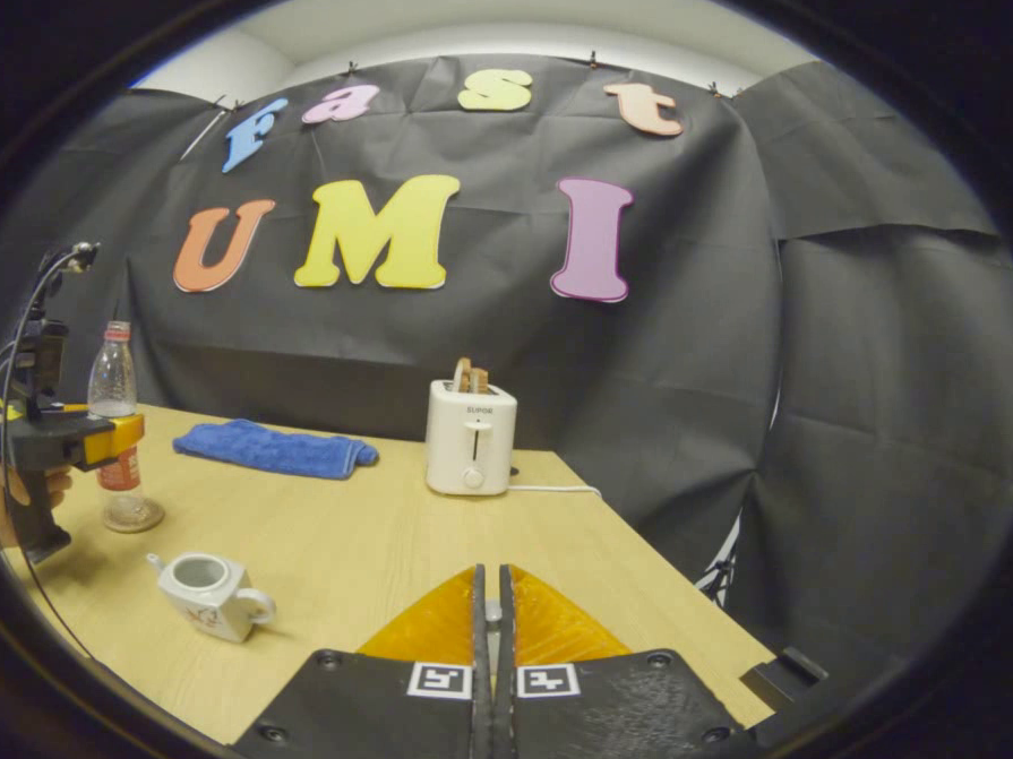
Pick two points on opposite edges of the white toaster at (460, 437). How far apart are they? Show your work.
Actual size ~ 12.5 cm
Edges: (425, 435), (512, 442)
Size in the image = sqrt((512 - 425)**2 + (442 - 435)**2) = 87 px
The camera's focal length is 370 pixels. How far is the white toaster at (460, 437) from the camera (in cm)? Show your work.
Depth = focal length * actual size / size in the image = 370 * 12.5 / 87 = 53.2 cm
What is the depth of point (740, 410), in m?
0.613
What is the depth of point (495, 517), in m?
0.471
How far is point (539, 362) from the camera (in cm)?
71.4
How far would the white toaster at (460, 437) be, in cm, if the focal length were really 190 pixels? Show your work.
Depth = focal length * actual size / size in the image = 190 * 12.5 / 87 = 27.3 cm
